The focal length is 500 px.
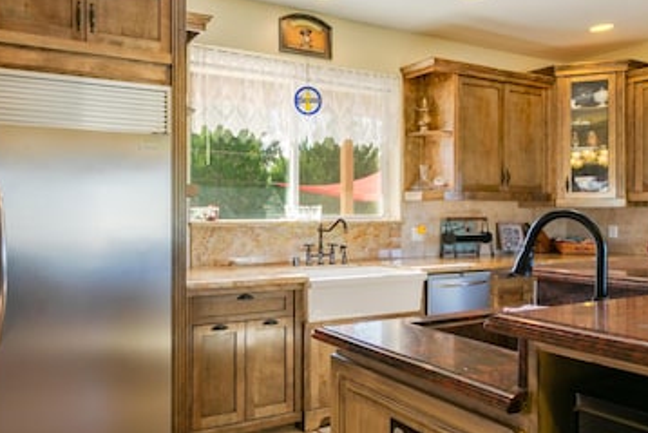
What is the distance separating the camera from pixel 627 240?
4.96m

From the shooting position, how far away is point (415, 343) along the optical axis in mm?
1272

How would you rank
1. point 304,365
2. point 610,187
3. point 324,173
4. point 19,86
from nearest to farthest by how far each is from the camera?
1. point 19,86
2. point 304,365
3. point 324,173
4. point 610,187

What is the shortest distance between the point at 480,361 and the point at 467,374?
0.10 meters

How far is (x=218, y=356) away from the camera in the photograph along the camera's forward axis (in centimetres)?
260

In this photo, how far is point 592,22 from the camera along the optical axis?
4.22m

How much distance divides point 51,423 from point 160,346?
565 millimetres

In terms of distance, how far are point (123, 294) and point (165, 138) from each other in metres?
0.76

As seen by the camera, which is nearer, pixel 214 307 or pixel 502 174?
pixel 214 307

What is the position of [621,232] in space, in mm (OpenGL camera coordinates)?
(2562, -147, -5002)

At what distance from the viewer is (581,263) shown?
3.02m

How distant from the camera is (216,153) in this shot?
332 cm

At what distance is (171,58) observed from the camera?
7.81 ft

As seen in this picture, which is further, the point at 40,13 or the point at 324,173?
the point at 324,173

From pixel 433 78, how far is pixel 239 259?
213 cm

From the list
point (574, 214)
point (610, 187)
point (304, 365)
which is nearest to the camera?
point (574, 214)

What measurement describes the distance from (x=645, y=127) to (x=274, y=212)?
3046 millimetres

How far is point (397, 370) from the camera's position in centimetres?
121

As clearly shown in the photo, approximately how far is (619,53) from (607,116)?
87cm

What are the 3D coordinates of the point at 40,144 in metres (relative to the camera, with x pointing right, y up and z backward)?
(-1.21, 0.31, -1.98)

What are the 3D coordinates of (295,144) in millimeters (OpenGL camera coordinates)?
(-228, 521, -3656)

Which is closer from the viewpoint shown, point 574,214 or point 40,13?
point 574,214

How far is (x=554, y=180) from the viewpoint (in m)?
4.65
